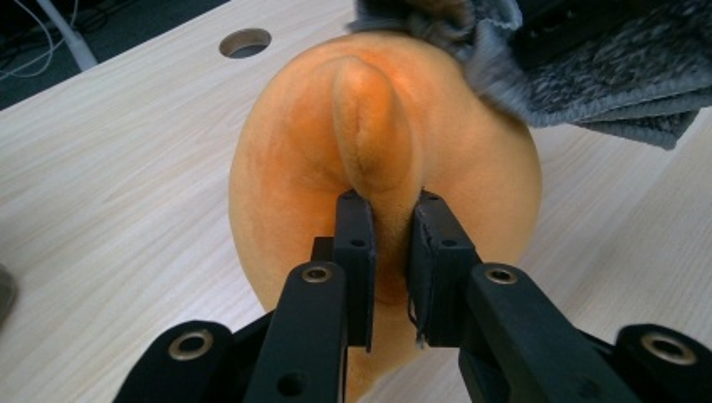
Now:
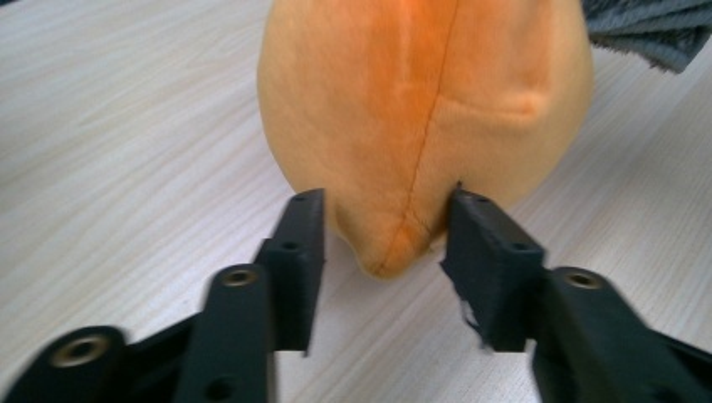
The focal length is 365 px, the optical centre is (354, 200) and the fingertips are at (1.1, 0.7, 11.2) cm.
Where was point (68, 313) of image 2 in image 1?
[85, 386]
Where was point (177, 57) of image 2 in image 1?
[189, 133]
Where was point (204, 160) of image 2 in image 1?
[208, 235]
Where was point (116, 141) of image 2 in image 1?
[133, 218]
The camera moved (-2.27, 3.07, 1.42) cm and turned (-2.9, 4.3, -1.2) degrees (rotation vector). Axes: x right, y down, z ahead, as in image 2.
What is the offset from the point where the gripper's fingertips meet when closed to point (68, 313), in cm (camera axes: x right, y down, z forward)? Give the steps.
Match in image 1: (85, 386)
Lens distortion: small
Without the rotation = (85, 386) rotated by (2.9, -4.3, 1.2) degrees = (44, 368)
Shift in y = 368 - 313 = 55 px
Pixels from centre = 368 - 200 = 168 px
Depth = (focal length * move down - pixels from centre * move ahead) / shift = (365 * 3.07 - 168 * 1.42) / 55 = (1120.55 - 238.56) / 55 = 881.99 / 55 = 16.0 cm
Right of the camera ≈ -12.7 cm
Down from the camera ≈ 5.0 cm
Offset = (right, down, depth) - fingertips = (-12.7, 5.0, 16.0) - (1.1, 0.7, 11.2) = (-13.8, 4.3, 4.8) cm
Between the fingers? no
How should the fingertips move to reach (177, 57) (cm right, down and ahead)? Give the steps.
Match in image 1: (189, 133)
Lens distortion: small
Without the rotation = (189, 133) rotated by (2.9, -4.3, 1.2) degrees = (154, 107)
Shift in y = 107 - 57 = 50 px
Pixels from centre = 107 - 200 = -93 px
Depth = (focal length * move down - pixels from centre * move ahead) / shift = (365 * 3.07 - (-93) * 1.42) / 50 = (1120.55 - (-132.06)) / 50 = 1252.61 / 50 = 25.1 cm
Right of the camera ≈ -12.3 cm
Down from the camera ≈ -9.9 cm
Offset = (right, down, depth) - fingertips = (-12.3, -9.9, 25.1) - (1.1, 0.7, 11.2) = (-13.4, -10.6, 13.9) cm
Between the fingers? no
